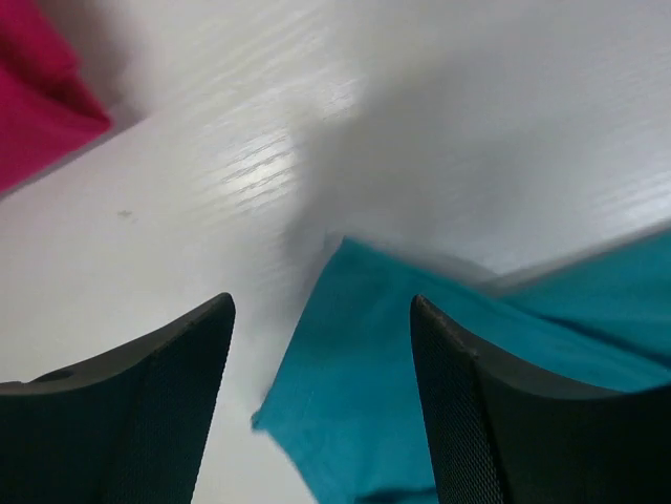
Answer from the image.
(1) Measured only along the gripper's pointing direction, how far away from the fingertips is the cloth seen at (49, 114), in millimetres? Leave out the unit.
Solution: 36
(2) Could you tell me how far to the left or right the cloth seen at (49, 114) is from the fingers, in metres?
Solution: left: 0.086
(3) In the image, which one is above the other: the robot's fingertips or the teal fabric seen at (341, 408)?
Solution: the robot's fingertips
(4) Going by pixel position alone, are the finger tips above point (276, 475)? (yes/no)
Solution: yes
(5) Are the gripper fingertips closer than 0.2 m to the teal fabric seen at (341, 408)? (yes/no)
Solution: yes
